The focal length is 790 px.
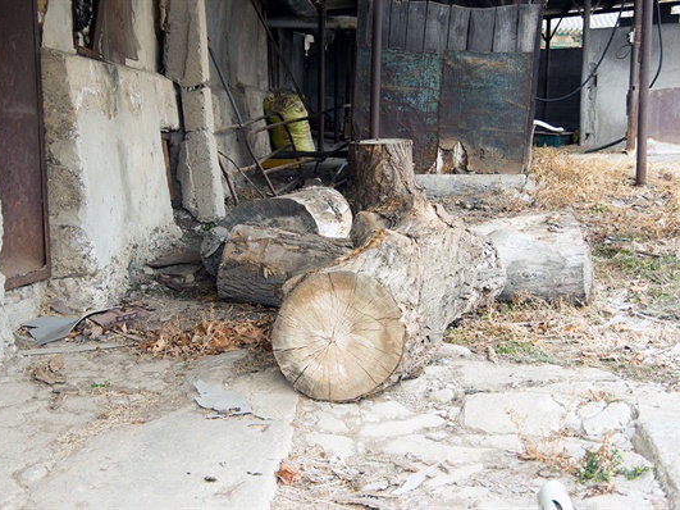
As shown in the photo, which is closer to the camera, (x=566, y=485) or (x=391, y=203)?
(x=566, y=485)

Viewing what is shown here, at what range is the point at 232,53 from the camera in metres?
8.98

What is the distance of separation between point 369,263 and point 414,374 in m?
0.56

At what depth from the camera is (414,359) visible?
338 cm

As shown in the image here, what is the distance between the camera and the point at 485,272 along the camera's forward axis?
4.35 metres

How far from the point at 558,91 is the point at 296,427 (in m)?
13.8

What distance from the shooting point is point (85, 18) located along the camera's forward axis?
471cm

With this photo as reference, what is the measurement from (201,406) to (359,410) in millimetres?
633

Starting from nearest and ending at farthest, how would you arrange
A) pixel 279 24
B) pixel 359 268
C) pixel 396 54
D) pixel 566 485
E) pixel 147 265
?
pixel 566 485
pixel 359 268
pixel 147 265
pixel 396 54
pixel 279 24

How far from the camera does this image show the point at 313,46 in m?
16.5

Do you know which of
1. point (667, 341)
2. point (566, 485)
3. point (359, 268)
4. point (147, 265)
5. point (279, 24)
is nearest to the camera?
point (566, 485)

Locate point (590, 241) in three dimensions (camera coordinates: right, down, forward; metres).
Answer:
(1.92, -0.10, 6.03)

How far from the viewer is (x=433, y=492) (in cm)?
256

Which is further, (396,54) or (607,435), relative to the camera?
(396,54)

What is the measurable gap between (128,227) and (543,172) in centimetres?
449

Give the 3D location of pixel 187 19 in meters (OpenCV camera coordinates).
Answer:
(-1.19, -1.84, 6.20)

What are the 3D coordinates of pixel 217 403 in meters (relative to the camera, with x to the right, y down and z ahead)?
(-0.49, 0.59, 3.19)

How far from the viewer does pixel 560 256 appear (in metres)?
4.58

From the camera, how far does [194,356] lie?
3.86m

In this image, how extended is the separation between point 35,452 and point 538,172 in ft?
20.0

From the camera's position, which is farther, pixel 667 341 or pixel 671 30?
pixel 671 30

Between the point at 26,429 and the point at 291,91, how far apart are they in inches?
368

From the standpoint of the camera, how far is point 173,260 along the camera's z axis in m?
5.33
